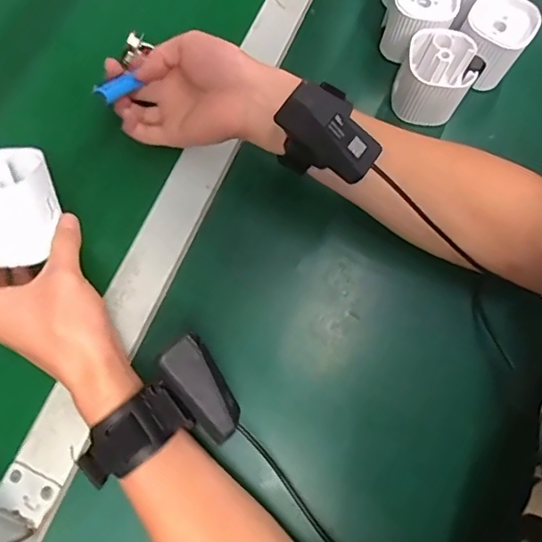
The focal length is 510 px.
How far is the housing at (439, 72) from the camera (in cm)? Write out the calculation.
Opposite edges: (434, 29), (434, 127)
True size ≈ 8.4 cm
Apparent size = 127 - 29 = 98 px
Depth = focal length · true size / apparent size = 510 · 8.4 / 98 = 43.7 cm
